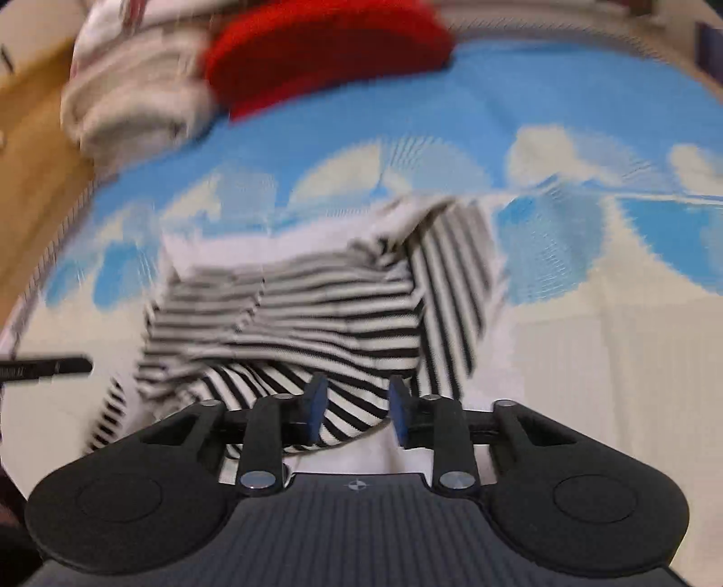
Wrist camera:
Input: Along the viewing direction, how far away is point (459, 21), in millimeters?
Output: approx. 804mm
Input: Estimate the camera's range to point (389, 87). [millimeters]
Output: approx. 632mm
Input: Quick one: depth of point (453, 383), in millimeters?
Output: approx. 274mm
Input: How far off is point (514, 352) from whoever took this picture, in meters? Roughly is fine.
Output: approx. 0.27m
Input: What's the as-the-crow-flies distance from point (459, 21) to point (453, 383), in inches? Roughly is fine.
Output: approx. 46in
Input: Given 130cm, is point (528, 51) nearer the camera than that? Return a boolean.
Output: true
